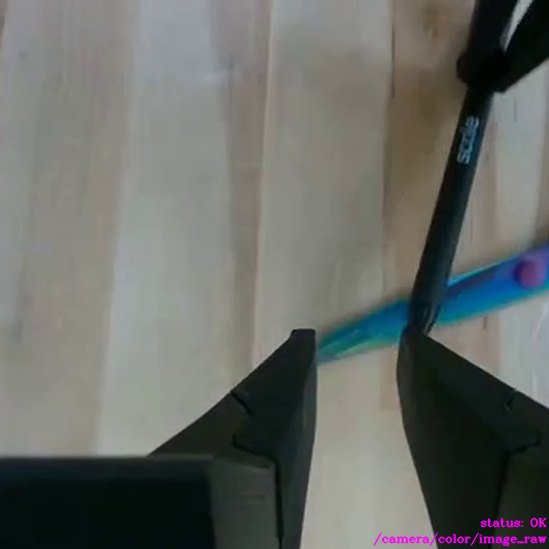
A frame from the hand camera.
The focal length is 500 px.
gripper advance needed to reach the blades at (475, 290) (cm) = 6.4
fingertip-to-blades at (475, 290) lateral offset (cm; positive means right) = +4.3
